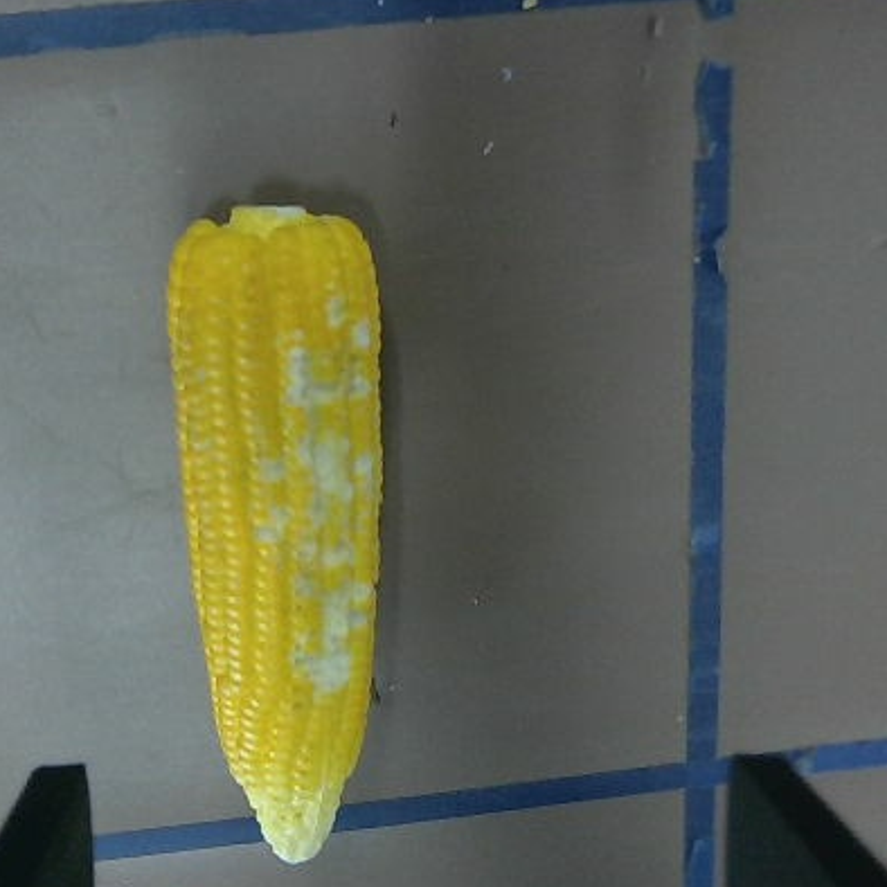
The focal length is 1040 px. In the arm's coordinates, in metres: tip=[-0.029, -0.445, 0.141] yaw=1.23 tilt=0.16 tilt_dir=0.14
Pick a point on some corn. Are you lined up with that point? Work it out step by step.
Corn: at (271, 293)
Where the gripper would land: (342, 551)
Error right in the picture ≈ -0.015 m
Error up in the picture ≈ 0.063 m
Picture right, in the arm's axes = (cos(yaw), sin(yaw)) = (cos(1.23), sin(1.23)) = (0.334, 0.942)
Picture up, in the arm's axes = (-sin(yaw), cos(yaw)) = (-0.942, 0.334)
Move = error right × picture right + error up × picture up = -0.015 × (0.334, 0.942) + 0.063 × (-0.942, 0.334) = (-0.064, 0.007) m
Target = tip + move = (-0.029, -0.445) + (-0.064, 0.007) = (-0.093, -0.438) m
Length of the move = √((-0.064)² + 0.007²) = 0.064 m
Lined up (within 0.02 m)? 0.064 ≥ 0.02, so no
